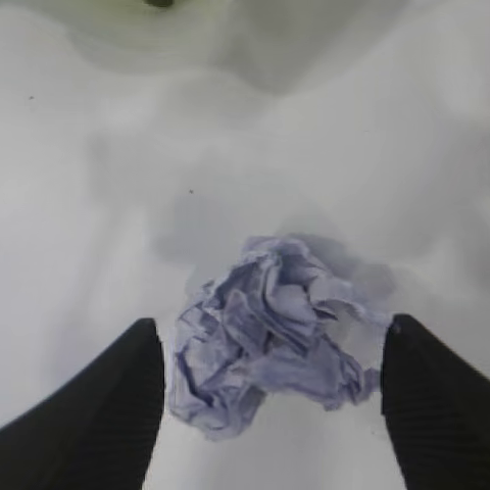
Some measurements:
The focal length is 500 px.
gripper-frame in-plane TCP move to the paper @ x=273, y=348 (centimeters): 0.1 right, 1.6 down
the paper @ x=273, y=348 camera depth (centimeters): 13.9
